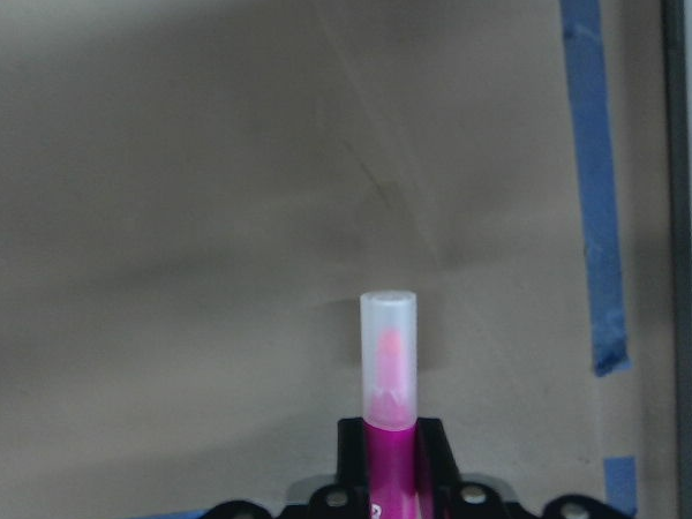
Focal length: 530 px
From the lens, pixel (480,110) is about 5.9 inches away.
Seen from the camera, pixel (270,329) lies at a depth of 6.7 inches.
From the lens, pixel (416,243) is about 6.3 inches away.
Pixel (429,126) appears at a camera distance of 5.9 inches.
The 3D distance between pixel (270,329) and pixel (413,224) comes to 2.2 inches.
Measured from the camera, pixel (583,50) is 5.6 inches away.
